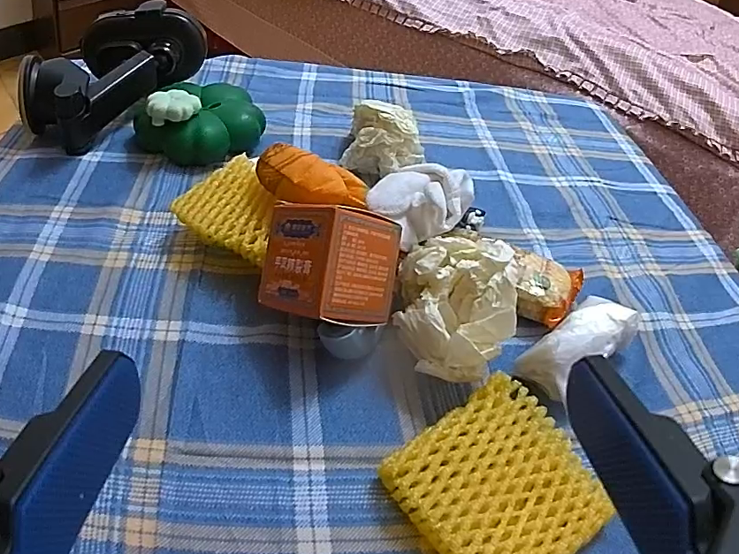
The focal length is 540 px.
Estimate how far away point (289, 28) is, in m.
1.316
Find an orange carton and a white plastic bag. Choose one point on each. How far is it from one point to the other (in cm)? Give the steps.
Orange carton: pixel (330, 261), depth ≈ 22.4 cm
White plastic bag: pixel (458, 281), depth ≈ 24.6 cm
Offset in the image plane ≈ 5.9 cm
Depth offset = 24.6 - 22.4 = 2.2 cm
Total distance = √(offset in the image plane² + depth offset²) = √(5.9² + 2.2²) = 6.3 cm
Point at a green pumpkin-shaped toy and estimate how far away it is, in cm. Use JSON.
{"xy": [217, 125], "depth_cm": 36.4}
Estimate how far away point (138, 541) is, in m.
0.167
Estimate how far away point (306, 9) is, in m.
1.247
